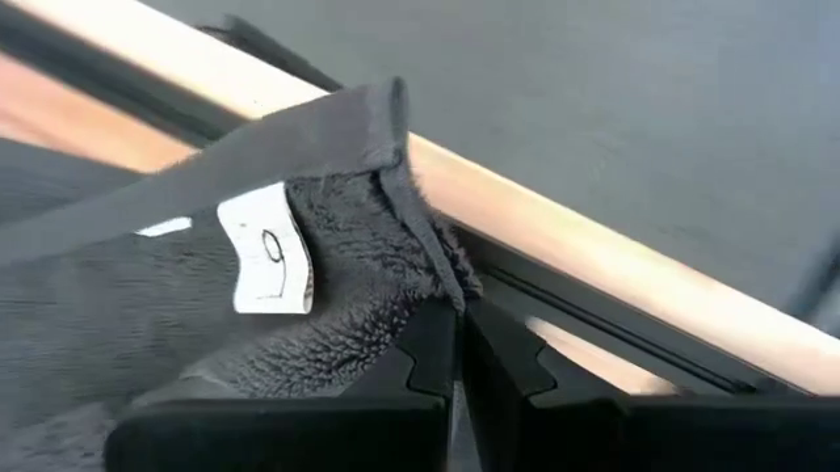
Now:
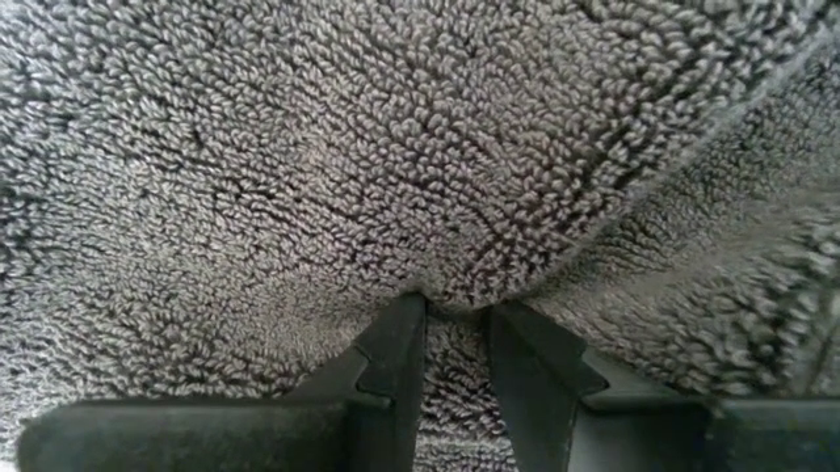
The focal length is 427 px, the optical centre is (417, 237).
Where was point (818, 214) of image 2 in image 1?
out of view
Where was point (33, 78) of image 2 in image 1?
out of view
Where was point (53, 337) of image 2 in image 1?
out of view
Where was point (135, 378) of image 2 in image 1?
out of view
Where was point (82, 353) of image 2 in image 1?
out of view
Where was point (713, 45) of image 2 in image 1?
out of view
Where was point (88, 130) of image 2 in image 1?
out of view
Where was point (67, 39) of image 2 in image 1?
out of view
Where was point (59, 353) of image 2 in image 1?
out of view
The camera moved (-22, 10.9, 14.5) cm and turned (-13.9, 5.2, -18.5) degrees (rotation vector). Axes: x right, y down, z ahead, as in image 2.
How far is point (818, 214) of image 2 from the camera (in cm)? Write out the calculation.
In image 1: out of view, so can't triangulate
Depth ~ 8.8 cm
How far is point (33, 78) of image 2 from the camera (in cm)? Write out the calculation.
In image 1: out of view, so can't triangulate
Depth ~ 9.6 cm
